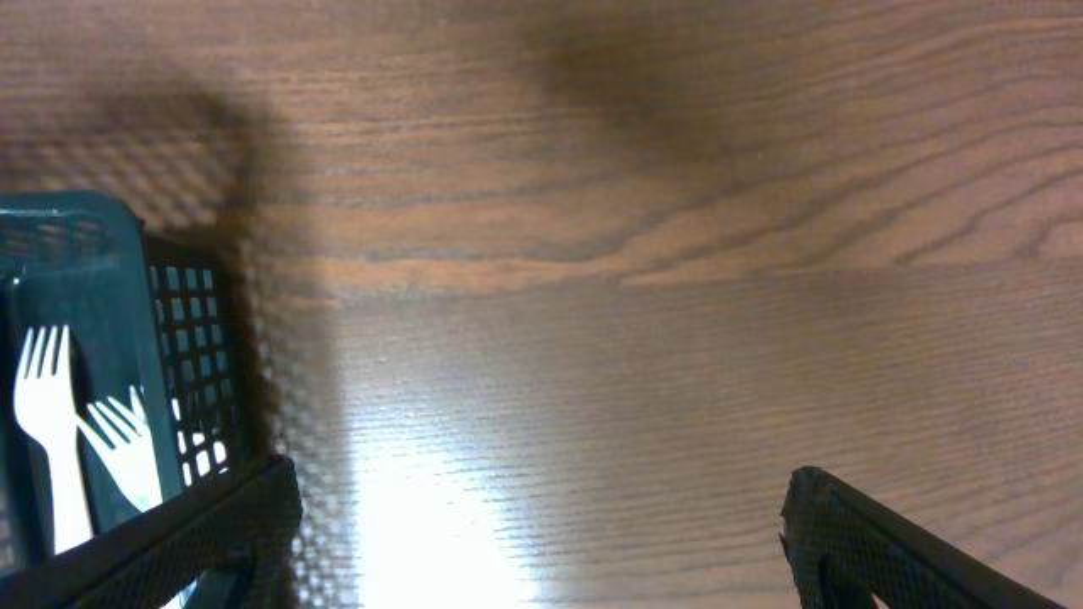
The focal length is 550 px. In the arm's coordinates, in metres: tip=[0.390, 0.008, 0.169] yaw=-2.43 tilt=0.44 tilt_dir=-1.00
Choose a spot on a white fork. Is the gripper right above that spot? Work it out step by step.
White fork: pixel (46, 416)
Where the gripper would land: (514, 373)
Error right in the picture ≈ -0.216 m
Error up in the picture ≈ -0.019 m
Picture right, in the arm's axes = (cos(yaw), sin(yaw)) = (cos(-2.43), sin(-2.43)) = (-0.757, -0.653)
Picture up, in the arm's axes = (-sin(yaw), cos(yaw)) = (0.653, -0.757)
Move = error right · picture right + error up · picture up = -0.216 · (-0.757, -0.653) + (-0.019) · (0.653, -0.757) = (0.151, 0.155) m
Target = tip + move = (0.390, 0.008) + (0.151, 0.155) = (0.541, 0.163) m
Length of the move = √(0.151² + 0.155²) = 0.216 m
Lined up (within 0.02 m)? 0.216 ≥ 0.02, so no
